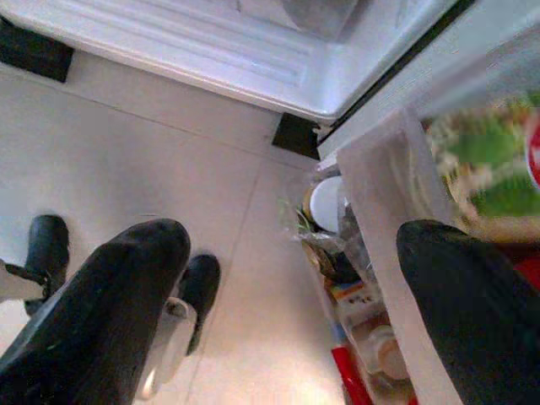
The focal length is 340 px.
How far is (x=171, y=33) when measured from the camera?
22.00 inches

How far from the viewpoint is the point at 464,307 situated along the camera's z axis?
7.3cm

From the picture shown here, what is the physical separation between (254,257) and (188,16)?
0.440 m

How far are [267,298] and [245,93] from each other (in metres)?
0.383

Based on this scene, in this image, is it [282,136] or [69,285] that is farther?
[282,136]

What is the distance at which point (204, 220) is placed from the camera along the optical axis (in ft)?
2.158

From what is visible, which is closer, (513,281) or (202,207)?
(513,281)

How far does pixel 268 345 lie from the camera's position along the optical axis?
656 mm

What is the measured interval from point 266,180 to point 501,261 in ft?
1.941

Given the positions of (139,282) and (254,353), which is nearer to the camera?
(139,282)

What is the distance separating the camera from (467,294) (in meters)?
0.071

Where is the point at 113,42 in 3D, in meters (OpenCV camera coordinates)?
(-0.263, -0.259, 0.563)

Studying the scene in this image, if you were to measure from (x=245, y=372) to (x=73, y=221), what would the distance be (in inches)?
17.28

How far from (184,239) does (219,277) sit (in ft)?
1.905

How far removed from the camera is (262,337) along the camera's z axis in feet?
2.153

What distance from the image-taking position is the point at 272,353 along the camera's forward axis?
2.150ft

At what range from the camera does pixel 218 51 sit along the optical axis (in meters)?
0.560

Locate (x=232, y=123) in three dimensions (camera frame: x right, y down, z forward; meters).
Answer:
(-0.074, -0.142, 0.651)

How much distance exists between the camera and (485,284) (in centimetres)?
6.6

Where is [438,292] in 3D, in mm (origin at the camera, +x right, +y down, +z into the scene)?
(41, 23, 83)

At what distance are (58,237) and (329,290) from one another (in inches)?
20.15
